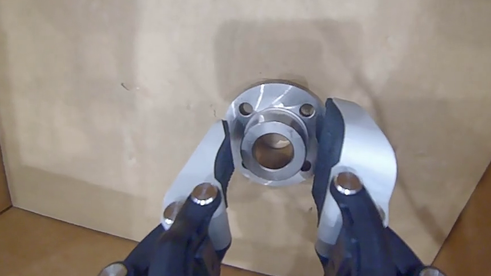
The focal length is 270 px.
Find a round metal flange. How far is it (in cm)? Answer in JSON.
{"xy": [271, 120], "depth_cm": 12.1}
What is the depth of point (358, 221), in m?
0.08
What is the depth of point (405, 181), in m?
0.15
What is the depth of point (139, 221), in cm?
17.9
